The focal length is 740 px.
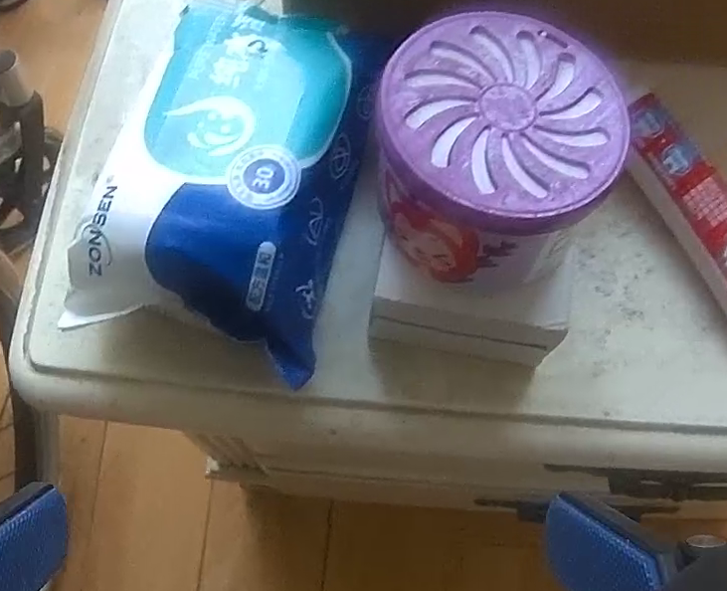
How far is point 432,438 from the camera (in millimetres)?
233

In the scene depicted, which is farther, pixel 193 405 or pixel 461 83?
pixel 193 405

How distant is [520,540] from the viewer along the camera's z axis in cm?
79.7

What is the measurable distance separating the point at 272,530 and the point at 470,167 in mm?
694

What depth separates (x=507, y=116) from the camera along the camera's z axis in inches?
6.85

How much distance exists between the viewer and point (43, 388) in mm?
232

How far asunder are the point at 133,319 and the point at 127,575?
0.634 m

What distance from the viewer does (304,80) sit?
207mm

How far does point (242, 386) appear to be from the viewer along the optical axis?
0.231 metres

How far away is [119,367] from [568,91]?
160mm

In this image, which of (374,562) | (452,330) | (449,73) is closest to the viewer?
(449,73)

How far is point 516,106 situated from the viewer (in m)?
0.175

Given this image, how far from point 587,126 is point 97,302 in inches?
5.50

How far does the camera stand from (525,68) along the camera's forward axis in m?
0.180

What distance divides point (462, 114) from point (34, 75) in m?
0.849

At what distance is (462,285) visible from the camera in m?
0.203

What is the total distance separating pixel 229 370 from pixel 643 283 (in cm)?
14.7

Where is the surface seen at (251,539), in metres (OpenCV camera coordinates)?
(-0.122, 0.269, 0.783)

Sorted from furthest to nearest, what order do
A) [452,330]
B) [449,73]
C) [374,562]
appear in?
[374,562]
[452,330]
[449,73]

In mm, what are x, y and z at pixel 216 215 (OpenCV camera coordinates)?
(-38, -21, 189)

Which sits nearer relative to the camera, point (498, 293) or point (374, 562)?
point (498, 293)

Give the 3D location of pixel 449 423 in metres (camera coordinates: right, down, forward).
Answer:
(0.027, 0.040, 0.233)

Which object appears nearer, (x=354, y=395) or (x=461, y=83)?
(x=461, y=83)
